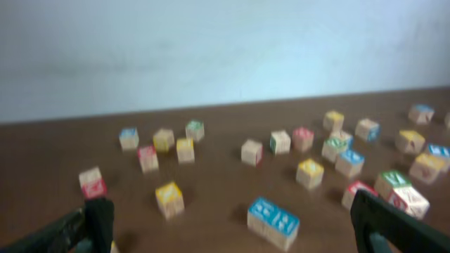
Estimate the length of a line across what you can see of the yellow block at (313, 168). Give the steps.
True size ≈ 3.4 cm
Opposite edges: (301, 162), (320, 172)
Size in pixels = √((320 − 301)² + (172 − 162)²) = 21 px
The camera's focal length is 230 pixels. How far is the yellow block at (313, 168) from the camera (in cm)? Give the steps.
Distance from the camera = focal length × true size ÷ size in pixels = 230 × 3.4 ÷ 21 = 37.2 cm
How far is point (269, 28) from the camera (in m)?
0.58
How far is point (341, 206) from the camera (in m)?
0.34
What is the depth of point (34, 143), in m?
0.52
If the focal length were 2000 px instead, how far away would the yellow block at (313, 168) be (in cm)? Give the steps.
Distance from the camera = focal length × true size ÷ size in pixels = 2000 × 3.4 ÷ 21 = 323.8 cm
